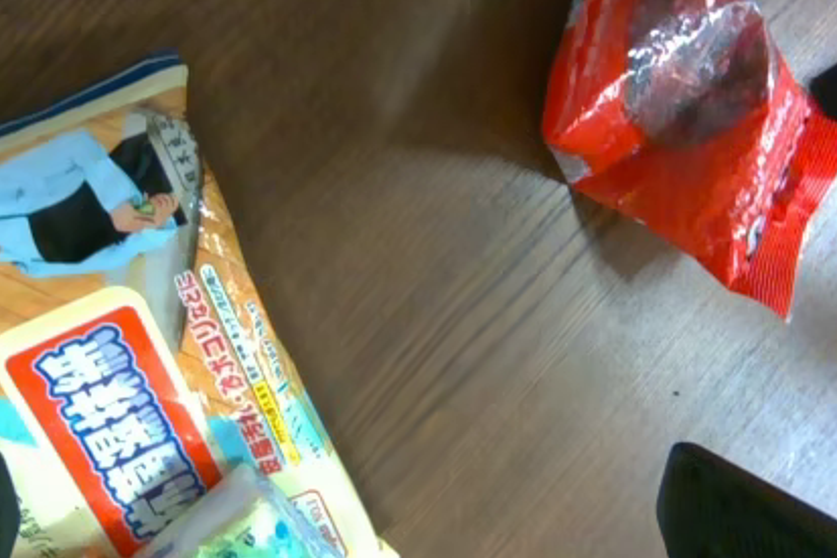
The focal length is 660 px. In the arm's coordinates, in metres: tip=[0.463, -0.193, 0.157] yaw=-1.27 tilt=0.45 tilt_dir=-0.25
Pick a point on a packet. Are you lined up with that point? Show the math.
Packet: pixel (690, 136)
Going straight down, the gripper lands at: (243, 322)
Error right in the image ≈ 0.183 m
Error up in the image ≈ 0.069 m
Image right, in the arm's axes = (cos(yaw), sin(yaw)) = (cos(-1.27), sin(-1.27)) = (0.296, -0.955)
Image up, in the arm's axes = (-sin(yaw), cos(yaw)) = (0.955, 0.296)
Move = error right × image right + error up × image up = 0.183 × (0.296, -0.955) + 0.069 × (0.955, 0.296) = (0.120, -0.154) m
Goal = tip + move = (0.463, -0.193) + (0.120, -0.154) = (0.583, -0.347) m
Distance to move = √(0.120² + (-0.154)²) = 0.195 m
Lined up (within 0.02 m)? 0.195 ≥ 0.02, so no
